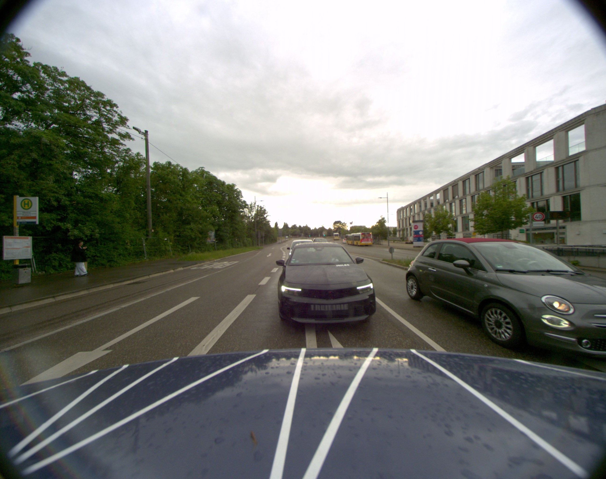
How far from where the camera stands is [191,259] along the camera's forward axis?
58.8 ft

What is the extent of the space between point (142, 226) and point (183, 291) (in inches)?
631

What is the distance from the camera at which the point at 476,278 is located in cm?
342

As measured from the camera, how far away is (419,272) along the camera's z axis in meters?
4.93

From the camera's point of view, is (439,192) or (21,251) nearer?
(21,251)

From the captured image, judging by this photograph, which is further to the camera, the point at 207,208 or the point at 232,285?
the point at 207,208

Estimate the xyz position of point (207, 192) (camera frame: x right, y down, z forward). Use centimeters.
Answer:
(-1500, -756, 3287)

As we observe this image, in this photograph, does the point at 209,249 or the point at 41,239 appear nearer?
the point at 41,239

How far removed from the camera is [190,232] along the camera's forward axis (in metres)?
23.3

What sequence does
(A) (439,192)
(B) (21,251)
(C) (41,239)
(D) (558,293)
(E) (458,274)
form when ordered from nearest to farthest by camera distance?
(D) (558,293), (E) (458,274), (B) (21,251), (C) (41,239), (A) (439,192)

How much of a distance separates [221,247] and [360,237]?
2838 centimetres

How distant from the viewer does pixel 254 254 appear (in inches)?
1014

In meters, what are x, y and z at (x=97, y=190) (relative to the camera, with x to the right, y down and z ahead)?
(-11.98, -2.98, 12.36)

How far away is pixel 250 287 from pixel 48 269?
11.4 metres

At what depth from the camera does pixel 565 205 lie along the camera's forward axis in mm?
26801

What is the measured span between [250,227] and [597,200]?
58.3 m

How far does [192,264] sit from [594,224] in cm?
4132

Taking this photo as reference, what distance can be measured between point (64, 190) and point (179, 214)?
1477 cm

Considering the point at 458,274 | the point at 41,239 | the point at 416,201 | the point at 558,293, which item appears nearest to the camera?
the point at 558,293

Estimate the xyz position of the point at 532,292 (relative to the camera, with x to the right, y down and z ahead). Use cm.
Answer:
(300, 67, 279)

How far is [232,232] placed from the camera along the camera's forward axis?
38751 mm

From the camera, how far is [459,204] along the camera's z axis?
48.8 m

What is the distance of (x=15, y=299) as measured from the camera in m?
6.68
